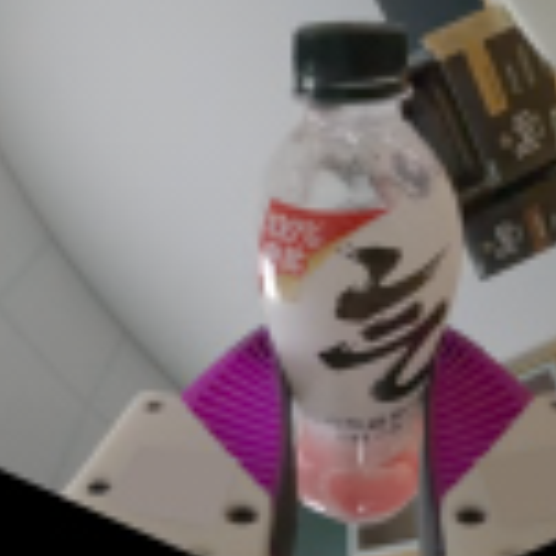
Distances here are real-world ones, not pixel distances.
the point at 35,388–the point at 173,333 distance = 0.83 m
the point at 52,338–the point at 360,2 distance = 1.87 m
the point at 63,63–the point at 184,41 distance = 0.55 m
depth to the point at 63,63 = 1.67 m
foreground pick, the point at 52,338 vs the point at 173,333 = the point at 52,338
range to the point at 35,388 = 1.80 m
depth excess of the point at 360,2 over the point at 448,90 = 1.01 m
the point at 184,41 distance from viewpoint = 1.56 m
